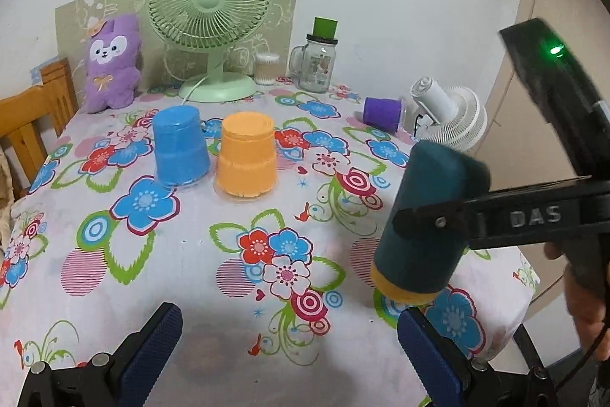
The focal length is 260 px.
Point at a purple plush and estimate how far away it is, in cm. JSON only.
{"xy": [113, 62], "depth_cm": 35.4}
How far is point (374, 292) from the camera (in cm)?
22.4
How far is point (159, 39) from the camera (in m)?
0.429
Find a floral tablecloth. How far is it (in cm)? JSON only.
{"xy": [201, 274], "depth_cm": 21.4}
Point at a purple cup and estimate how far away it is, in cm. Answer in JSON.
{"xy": [382, 114], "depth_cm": 43.1}
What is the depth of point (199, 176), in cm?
28.2
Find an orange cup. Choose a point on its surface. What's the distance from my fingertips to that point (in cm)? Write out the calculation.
Where the fingertips would meet: at (286, 298), depth: about 13.1 cm
Orange cup: at (246, 155), depth: about 24.0 cm
Forward = object depth - fingertip depth = 24.0 - 13.1 = 10.9 cm
Right of the fingertips: about -3.9 cm
Down from the fingertips: about -10.6 cm
Total distance = sqrt(forward^2 + right^2 + down^2) = sqrt(10.9^2 + (-3.9)^2 + (-10.6)^2) = 15.7 cm
